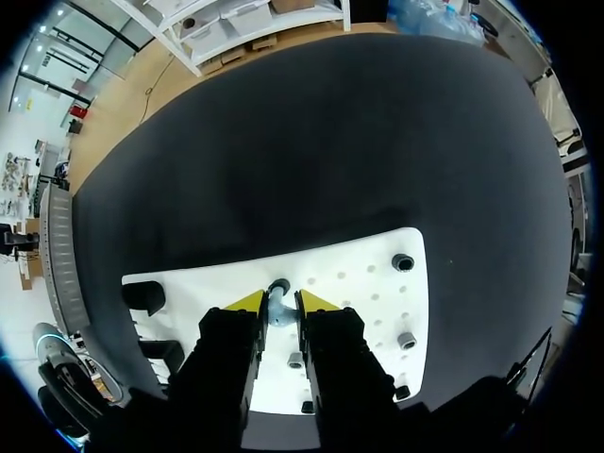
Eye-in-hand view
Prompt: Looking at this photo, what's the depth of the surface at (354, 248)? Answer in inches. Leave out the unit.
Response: 4.7

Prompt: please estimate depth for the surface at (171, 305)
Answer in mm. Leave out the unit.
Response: 149

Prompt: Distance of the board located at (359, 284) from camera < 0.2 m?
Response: Yes.

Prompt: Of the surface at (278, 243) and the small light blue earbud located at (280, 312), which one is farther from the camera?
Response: surface at (278, 243)

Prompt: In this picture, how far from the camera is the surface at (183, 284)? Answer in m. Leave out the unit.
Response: 0.146

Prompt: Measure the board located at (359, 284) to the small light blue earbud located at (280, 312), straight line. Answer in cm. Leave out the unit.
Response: 5.6

